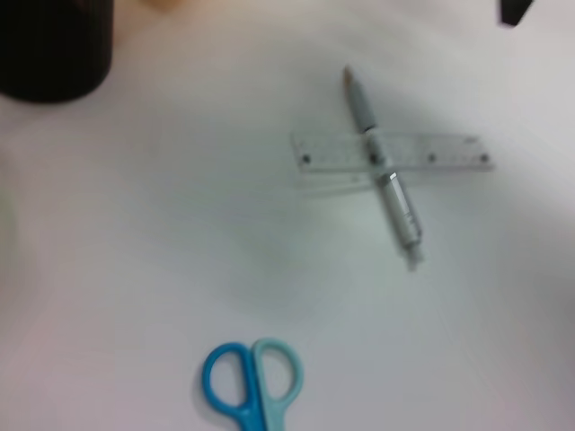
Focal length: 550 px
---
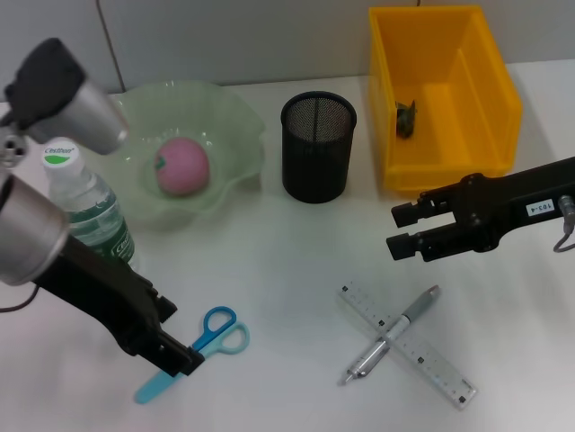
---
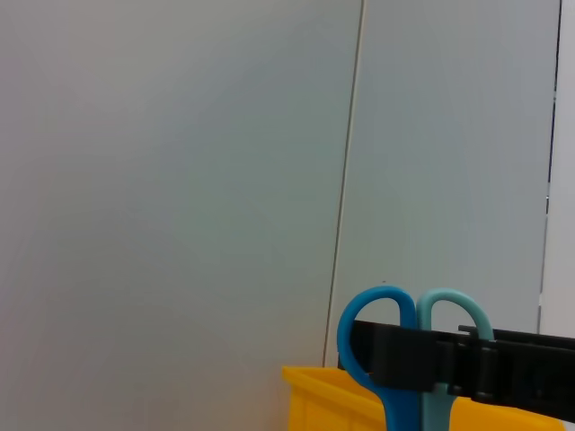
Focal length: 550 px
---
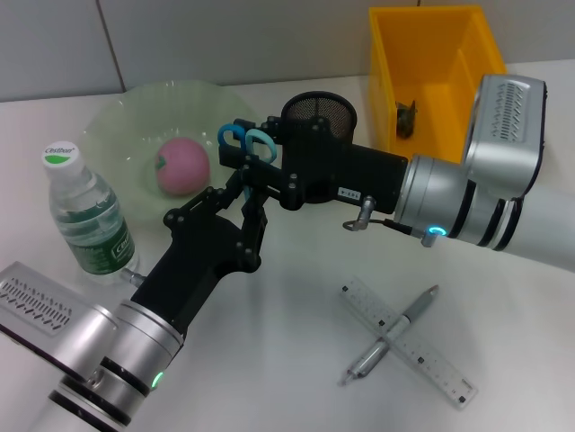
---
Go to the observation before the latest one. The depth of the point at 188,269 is 18.7 in.
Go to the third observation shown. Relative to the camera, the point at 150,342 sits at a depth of 17.9 in.
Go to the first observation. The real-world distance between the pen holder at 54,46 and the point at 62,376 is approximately 6.5 in.
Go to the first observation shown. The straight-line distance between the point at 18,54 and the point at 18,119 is 1.5 in.
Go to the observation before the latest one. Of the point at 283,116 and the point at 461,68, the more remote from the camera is the point at 461,68.
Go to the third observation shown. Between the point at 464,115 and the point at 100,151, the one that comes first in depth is the point at 100,151.
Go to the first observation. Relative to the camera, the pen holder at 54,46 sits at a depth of 11.1 in.
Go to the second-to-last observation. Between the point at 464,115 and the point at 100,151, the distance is 18.6 in.
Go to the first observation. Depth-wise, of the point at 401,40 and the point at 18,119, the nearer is the point at 18,119.
